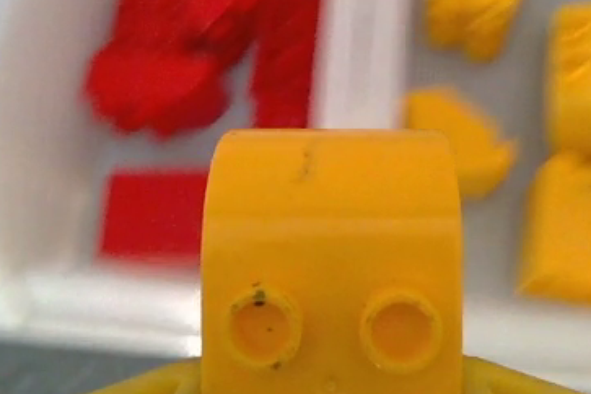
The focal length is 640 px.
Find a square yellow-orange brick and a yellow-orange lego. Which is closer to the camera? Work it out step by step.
Square yellow-orange brick: pixel (582, 245), depth ≈ 19.6 cm
Yellow-orange lego: pixel (332, 251), depth ≈ 7.7 cm
Compare the depths: 7.7 < 19.6
Closer: yellow-orange lego
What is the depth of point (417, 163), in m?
0.083
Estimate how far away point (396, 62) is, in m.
0.174
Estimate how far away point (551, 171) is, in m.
0.208
